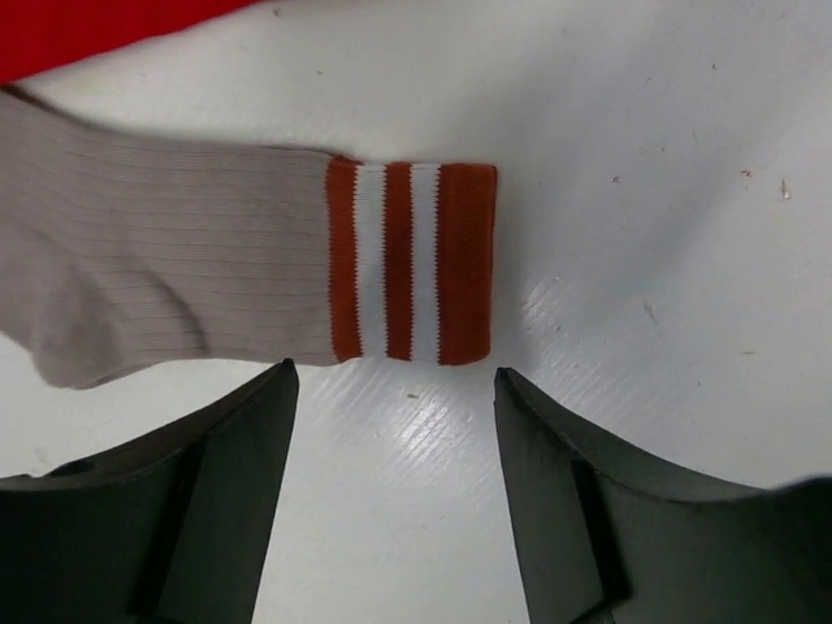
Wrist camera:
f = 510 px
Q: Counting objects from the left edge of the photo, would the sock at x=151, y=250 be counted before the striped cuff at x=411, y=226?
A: Yes.
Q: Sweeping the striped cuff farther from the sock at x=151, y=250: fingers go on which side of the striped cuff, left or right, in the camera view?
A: Left.
